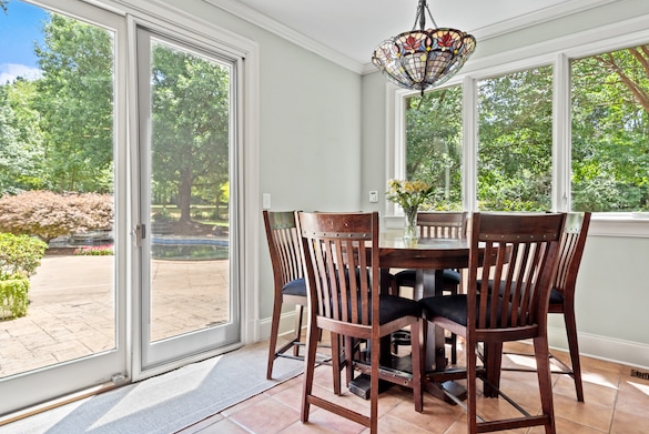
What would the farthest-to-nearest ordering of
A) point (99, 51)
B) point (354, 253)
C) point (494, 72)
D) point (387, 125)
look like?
point (387, 125), point (494, 72), point (99, 51), point (354, 253)

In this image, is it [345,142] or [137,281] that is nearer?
[137,281]

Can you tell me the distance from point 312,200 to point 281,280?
1241mm

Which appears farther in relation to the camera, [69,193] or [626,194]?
[626,194]

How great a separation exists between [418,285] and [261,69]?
2008 mm

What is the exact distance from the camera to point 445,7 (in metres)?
2.88

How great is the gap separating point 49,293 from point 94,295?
0.74ft

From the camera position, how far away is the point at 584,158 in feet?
9.51

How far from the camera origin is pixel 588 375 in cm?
245

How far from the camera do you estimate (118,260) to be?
2.27 m

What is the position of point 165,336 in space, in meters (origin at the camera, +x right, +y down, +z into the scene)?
(-1.03, 0.78, 2.48)

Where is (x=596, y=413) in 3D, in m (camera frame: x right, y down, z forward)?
(1.38, 1.00, 1.98)

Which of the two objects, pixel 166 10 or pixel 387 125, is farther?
pixel 387 125

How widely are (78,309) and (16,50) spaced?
1.38 meters

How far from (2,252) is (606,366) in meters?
3.64

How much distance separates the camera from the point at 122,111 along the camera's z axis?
2271mm

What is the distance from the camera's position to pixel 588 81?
2898mm

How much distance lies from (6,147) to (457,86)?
3331mm

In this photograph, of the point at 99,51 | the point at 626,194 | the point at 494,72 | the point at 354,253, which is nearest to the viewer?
the point at 354,253

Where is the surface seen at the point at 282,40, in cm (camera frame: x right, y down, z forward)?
(-35, -145, 319)

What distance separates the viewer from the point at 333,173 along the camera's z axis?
3.73 m

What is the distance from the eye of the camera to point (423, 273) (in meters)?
2.24

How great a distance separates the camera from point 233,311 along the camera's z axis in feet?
9.47
